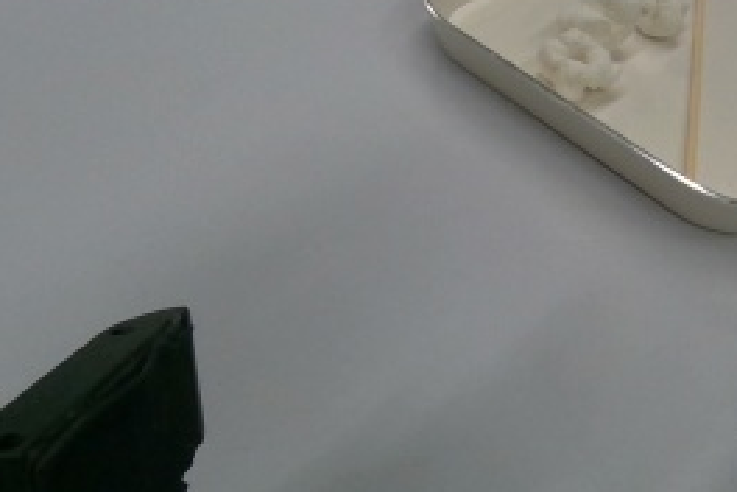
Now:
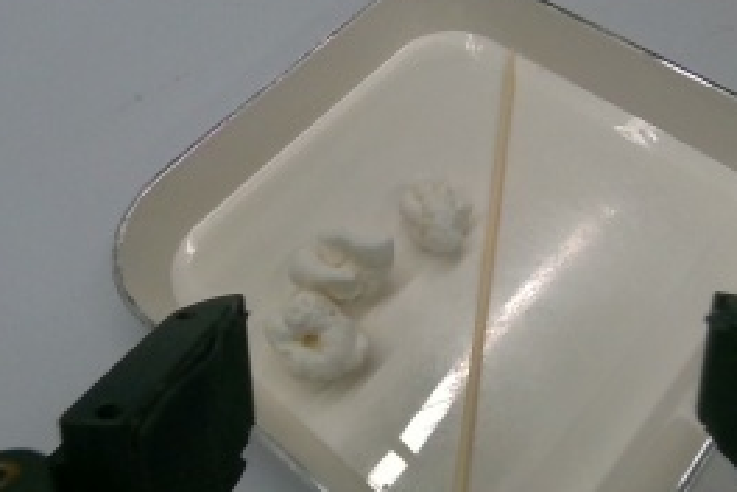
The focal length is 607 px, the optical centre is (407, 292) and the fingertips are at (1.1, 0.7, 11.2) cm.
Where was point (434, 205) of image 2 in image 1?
out of view
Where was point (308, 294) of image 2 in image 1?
[577, 30]
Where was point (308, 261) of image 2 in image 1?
[578, 10]
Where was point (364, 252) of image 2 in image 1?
[622, 6]
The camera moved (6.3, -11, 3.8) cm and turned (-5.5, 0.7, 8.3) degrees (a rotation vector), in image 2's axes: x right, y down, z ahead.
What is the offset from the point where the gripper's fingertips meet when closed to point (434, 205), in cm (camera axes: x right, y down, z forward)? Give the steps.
Match in image 1: out of view, so can't triangulate
Estimated depth ≈ 15.9 cm
Right of the camera = (x − centre x) × depth ÷ focal length = (434 − 407) × 15.9 ÷ 607 = 0.7 cm
Down from the camera = (y − centre y) × depth ÷ focal length = (205 − 292) × 15.9 ÷ 607 = -2.3 cm
Offset = (right, down, depth) − fingertips = (0.7, -2.3, 15.9) − (1.1, 0.7, 11.2) = (-0.4, -3.0, 4.7) cm
If I closed now, would that point be between the fingertips? no
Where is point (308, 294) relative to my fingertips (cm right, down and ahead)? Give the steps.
Match in image 1: (577, 30)
Lens distortion: small
Corrected for the turn = (577, 30) rotated by (5.5, -0.7, -8.3) degrees = (532, -64)
Disparity in y = -64 − 294 = -358 px
Pixels from centre = -64 − 292 = -356 px
Depth = (focal length × move down − pixels from centre × move ahead) ÷ disparity = (607 × (-11) − (-356) × 3.8) ÷ (-358) = (-6677 − (-1352.8)) ÷ (-358) = -5324.2 ÷ (-358) = 14.9 cm
Right of the camera = (x − centre x) × depth ÷ focal length = (308 − 407) × 14.9 ÷ 607 = -2.4 cm
Down from the camera = (y − centre y) × depth ÷ focal length = (294 − 292) × 14.9 ÷ 607 = 0.0 cm
Offset = (right, down, depth) − fingertips = (-2.4, 0.0, 14.9) − (1.1, 0.7, 11.2) = (-3.5, -0.7, 3.7) cm
If I closed now, would that point be between the fingertips? no
